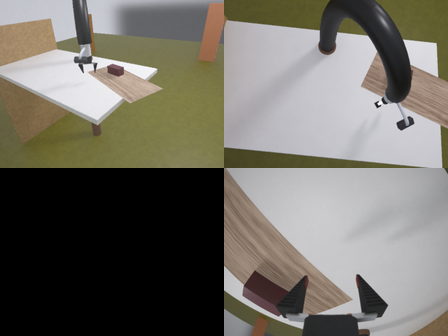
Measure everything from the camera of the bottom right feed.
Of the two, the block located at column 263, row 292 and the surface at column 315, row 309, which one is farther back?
the surface at column 315, row 309

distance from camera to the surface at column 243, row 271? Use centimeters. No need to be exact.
about 21 centimeters

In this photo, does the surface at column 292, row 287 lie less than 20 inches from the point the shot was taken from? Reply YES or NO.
YES

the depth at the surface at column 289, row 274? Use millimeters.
about 210 millimeters

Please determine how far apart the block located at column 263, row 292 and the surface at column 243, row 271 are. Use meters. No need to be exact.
about 0.09 meters

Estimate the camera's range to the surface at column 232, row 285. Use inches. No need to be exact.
about 10 inches

